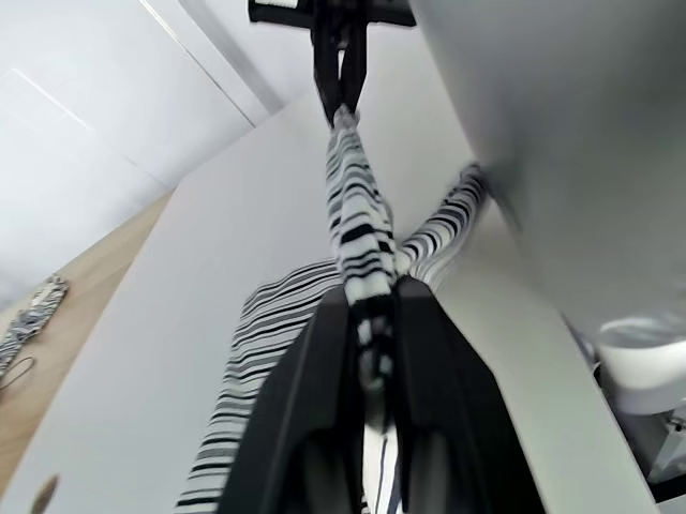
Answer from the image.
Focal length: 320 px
The z-distance from the camera to the point at <373, 246> is 8cm.
The z-distance from the camera to the striped fabric located at <360, 236> is 8cm.
The z-distance from the camera to the point at <371, 177> is 10cm.
The z-distance from the camera to the point at <413, 319> is 7cm.
